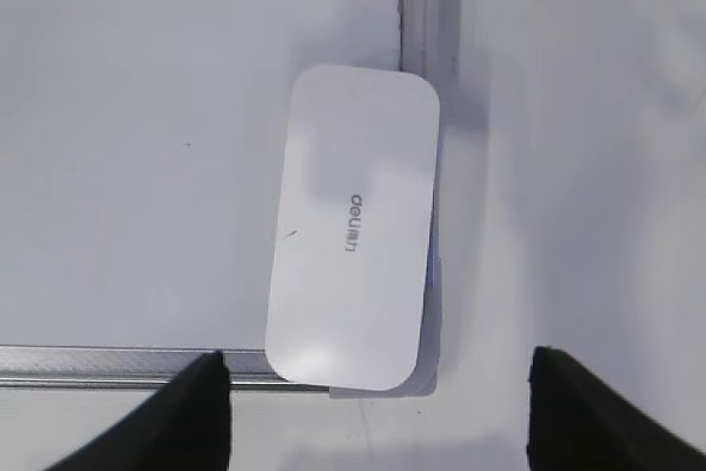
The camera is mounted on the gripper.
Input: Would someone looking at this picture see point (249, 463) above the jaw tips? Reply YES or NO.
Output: NO.
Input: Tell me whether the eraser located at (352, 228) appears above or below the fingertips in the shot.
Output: Above.
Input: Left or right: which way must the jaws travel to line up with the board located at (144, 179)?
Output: Left.
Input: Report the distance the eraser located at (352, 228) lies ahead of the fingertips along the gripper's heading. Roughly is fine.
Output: 5 in.
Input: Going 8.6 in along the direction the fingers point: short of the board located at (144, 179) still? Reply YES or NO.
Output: NO.
